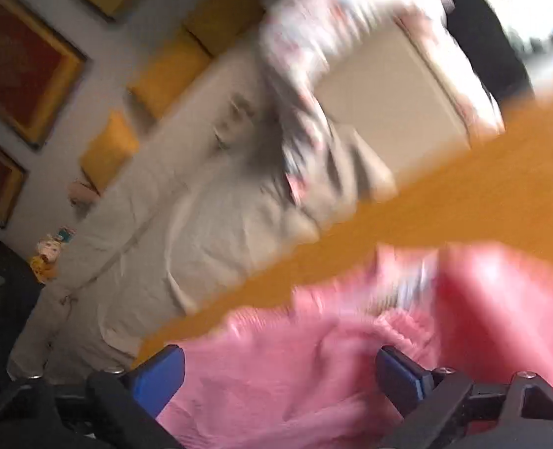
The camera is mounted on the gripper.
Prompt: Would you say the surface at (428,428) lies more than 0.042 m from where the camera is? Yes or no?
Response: yes

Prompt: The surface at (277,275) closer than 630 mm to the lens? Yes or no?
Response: yes

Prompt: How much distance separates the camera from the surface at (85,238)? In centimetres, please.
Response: 185.9 cm

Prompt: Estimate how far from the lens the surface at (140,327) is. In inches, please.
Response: 45.6 in

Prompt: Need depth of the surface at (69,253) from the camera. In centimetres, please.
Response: 194.3 cm

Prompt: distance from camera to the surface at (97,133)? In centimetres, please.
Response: 170.1 cm

